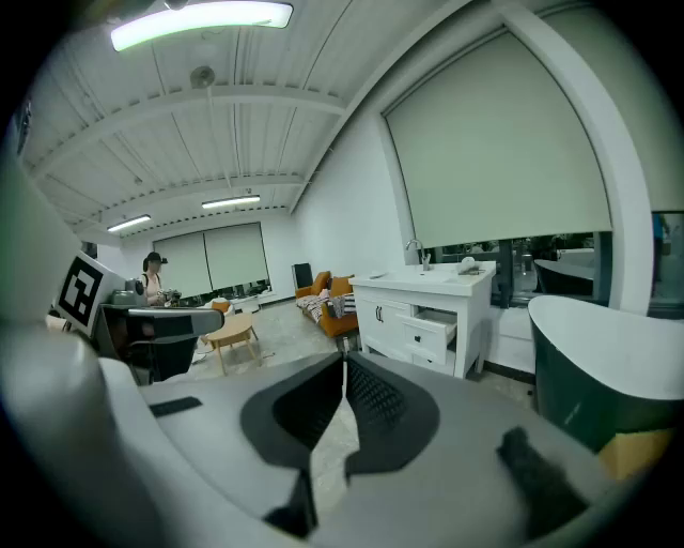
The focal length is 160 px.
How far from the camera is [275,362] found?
163.8 cm

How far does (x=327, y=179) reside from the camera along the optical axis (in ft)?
8.339

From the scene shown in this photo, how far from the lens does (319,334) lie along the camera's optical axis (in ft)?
7.390

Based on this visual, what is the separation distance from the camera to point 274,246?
468.4 cm

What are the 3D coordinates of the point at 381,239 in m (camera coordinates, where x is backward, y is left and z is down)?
(-1.712, -0.387, -0.374)

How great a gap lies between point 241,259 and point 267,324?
2.577m

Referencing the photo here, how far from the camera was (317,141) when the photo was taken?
2.169m

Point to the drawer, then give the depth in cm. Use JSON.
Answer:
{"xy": [437, 330], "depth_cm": 64.3}

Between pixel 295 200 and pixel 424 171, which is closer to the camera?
pixel 424 171

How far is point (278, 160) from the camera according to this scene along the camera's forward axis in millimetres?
2441

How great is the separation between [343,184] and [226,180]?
7.766 feet

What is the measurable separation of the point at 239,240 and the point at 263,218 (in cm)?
97.0

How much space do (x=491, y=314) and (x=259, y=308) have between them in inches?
194.81

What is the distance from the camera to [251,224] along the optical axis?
175.75 inches

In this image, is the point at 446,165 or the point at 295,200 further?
the point at 295,200

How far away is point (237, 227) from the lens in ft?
14.111

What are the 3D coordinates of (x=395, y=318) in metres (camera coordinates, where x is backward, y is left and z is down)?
(-1.055, -0.345, 0.305)

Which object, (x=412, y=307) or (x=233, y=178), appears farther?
(x=233, y=178)
